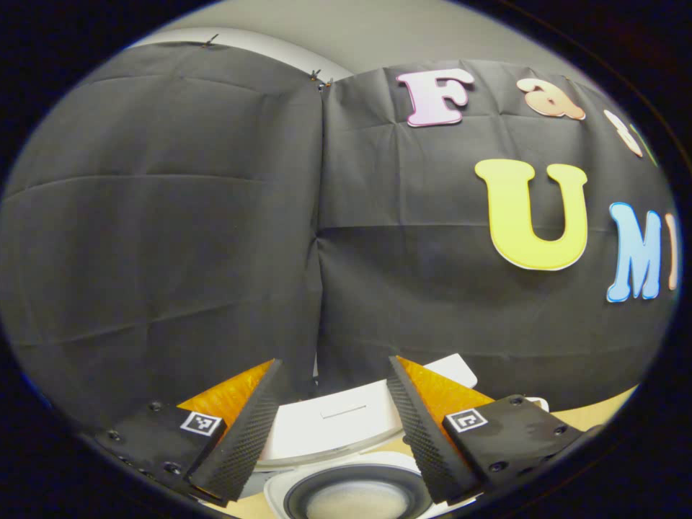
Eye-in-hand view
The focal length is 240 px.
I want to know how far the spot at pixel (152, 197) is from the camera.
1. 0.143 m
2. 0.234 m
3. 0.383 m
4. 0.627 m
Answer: 3. 0.383 m
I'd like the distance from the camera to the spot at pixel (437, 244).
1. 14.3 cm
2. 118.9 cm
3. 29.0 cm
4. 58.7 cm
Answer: 4. 58.7 cm
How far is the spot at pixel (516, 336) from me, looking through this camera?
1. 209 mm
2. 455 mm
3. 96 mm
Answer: 2. 455 mm
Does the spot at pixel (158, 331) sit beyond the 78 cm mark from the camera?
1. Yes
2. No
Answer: 2. No
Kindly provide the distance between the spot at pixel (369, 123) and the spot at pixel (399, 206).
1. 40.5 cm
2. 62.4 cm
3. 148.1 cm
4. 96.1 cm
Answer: 1. 40.5 cm
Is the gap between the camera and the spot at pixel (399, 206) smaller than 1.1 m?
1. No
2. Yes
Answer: 2. Yes
